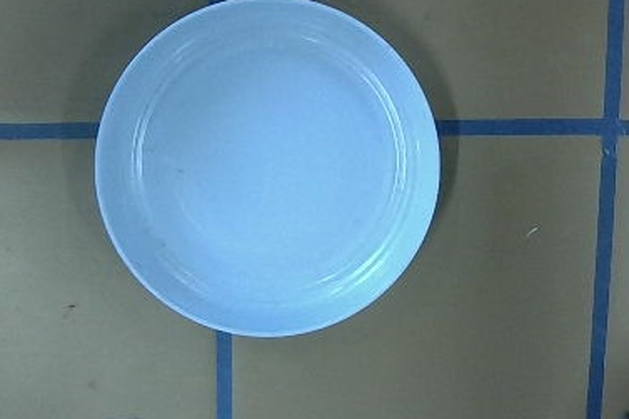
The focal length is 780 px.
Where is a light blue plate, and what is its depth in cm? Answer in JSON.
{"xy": [269, 169], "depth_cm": 46.9}
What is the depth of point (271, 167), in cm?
46.9
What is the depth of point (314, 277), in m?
0.479
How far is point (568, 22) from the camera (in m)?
0.465
